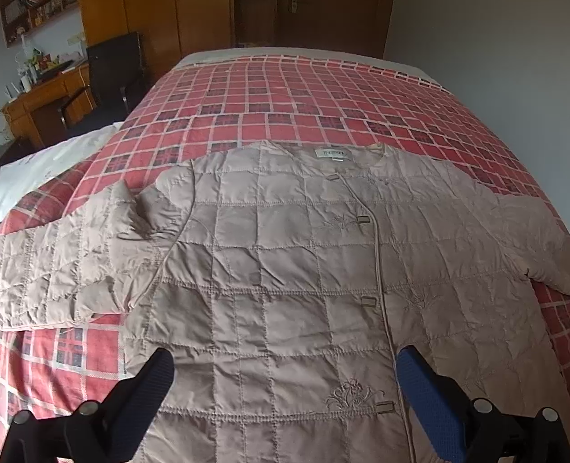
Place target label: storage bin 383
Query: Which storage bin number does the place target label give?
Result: The label gives storage bin 383.
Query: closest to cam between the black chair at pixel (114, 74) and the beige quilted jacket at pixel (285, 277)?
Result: beige quilted jacket
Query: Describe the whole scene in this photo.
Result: A beige quilted jacket is spread out on a bed with a red plaid cover, with its sleeves stretched to both sides. Behind the bed are wooden doors or panels, with a desk and a black chair at the upper left. Two dark gripper jaws reach in from the bottom of the picture.
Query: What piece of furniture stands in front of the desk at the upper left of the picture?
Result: A black chair
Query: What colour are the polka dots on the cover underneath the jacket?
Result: There are no polka dots; it's plaid.
